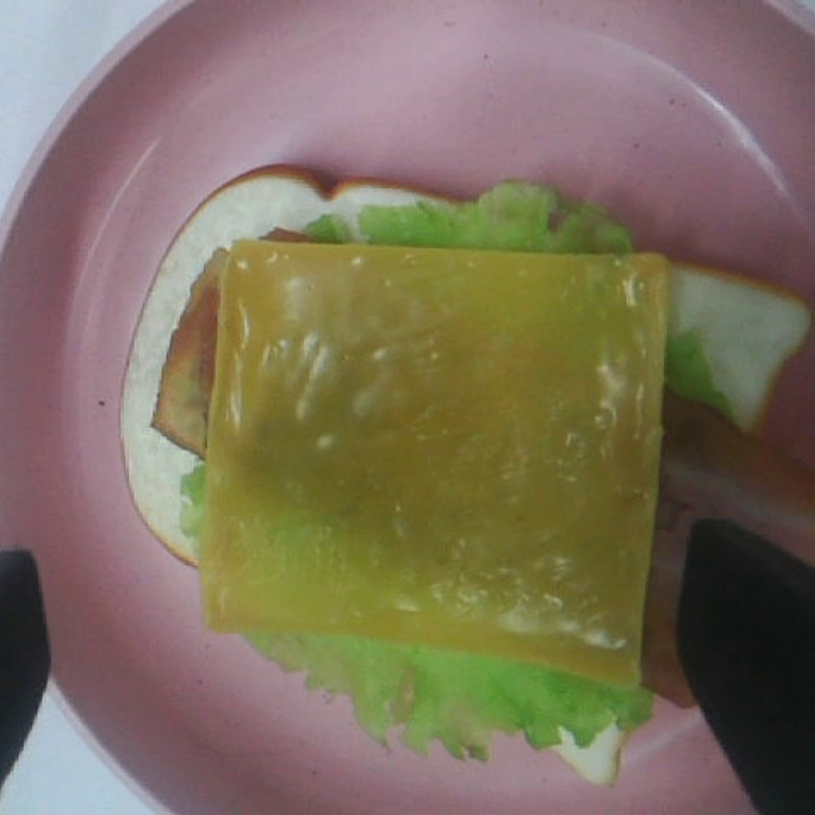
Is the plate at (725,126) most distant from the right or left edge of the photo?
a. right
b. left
b
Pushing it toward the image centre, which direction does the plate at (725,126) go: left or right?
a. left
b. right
a
